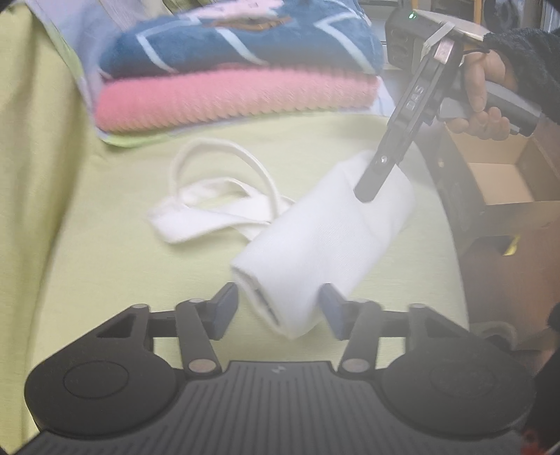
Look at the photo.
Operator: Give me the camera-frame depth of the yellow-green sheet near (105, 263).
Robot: Approx. 10.8 inches.
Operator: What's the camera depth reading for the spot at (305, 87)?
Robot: Approx. 12.8 inches.
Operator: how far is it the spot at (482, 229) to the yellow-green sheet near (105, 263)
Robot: Approx. 25.9 inches.
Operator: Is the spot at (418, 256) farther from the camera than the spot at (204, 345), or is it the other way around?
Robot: The spot at (418, 256).
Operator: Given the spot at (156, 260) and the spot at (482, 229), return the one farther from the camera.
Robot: The spot at (482, 229).
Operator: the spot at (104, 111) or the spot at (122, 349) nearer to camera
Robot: The spot at (122, 349).
